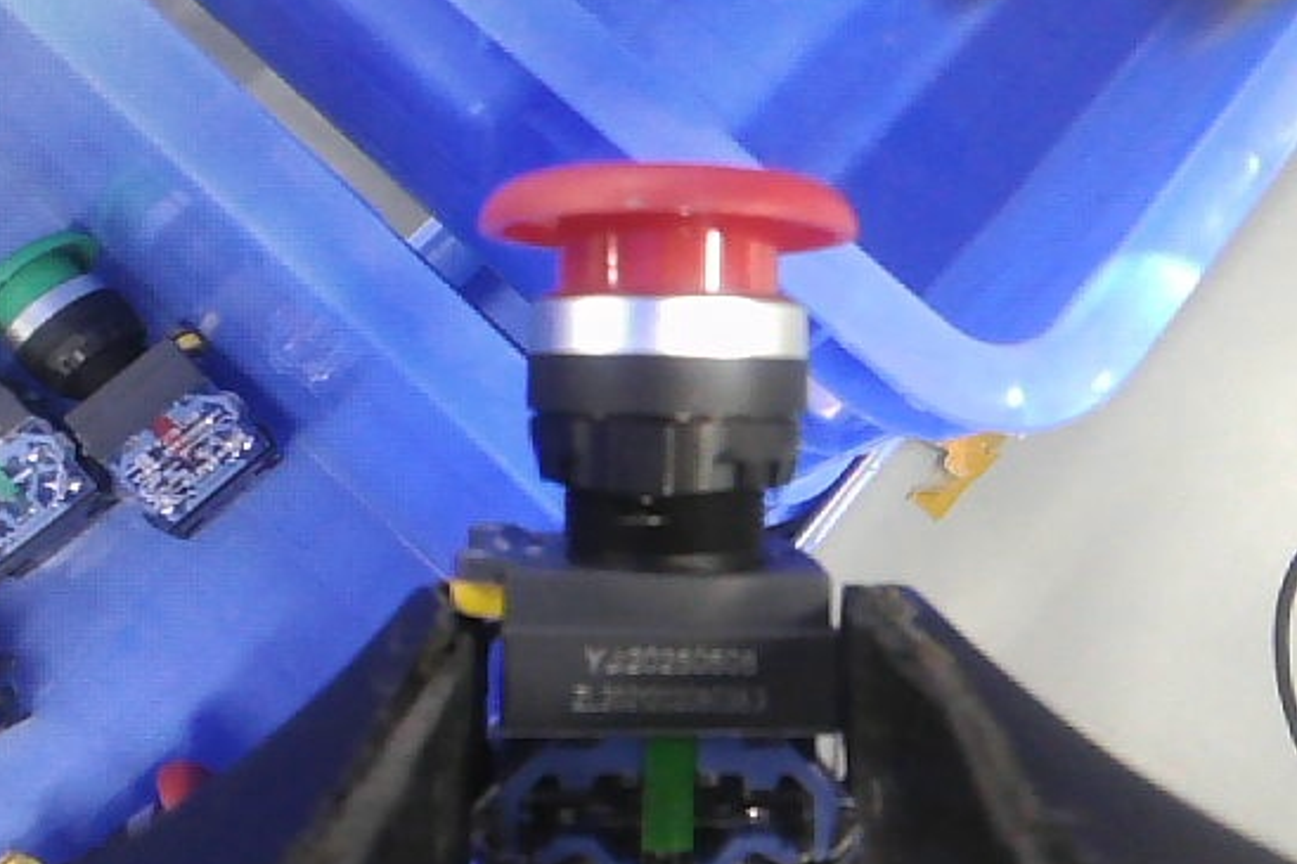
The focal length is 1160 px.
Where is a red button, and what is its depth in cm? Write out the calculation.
Location: (666, 268)
Edge pixels: (481, 229), (857, 229)
Span in pixels = 857 − 481 = 376 px
Actual span ≈ 3.5 cm
Depth = focal length × actual span / span in pixels = 1160 × 3.5 / 376 = 10.8 cm
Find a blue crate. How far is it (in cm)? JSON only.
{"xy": [1035, 363], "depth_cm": 19.4}
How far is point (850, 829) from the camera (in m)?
0.11
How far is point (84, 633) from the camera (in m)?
0.30
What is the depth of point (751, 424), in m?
0.10
